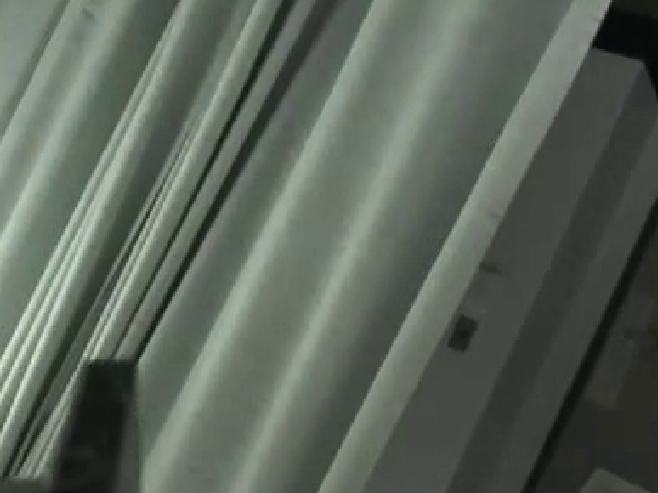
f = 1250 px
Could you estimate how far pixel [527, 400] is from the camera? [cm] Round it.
509 cm.
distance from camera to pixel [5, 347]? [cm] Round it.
420 cm.
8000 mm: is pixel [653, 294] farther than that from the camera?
Nope.
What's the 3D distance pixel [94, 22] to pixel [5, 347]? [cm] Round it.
115 cm.
